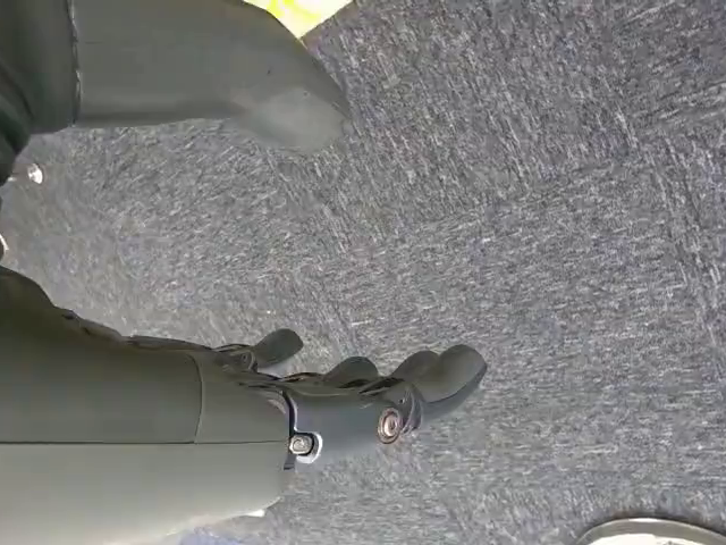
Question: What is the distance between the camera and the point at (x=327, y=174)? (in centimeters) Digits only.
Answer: 78.2

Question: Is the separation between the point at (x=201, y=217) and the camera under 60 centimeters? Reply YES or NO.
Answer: NO

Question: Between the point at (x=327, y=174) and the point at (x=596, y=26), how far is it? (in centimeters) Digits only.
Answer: 41.0

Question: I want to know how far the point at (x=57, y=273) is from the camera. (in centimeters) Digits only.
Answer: 131.8

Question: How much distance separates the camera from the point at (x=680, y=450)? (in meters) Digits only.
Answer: 0.706

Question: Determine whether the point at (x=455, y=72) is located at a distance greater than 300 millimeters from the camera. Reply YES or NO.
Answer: YES

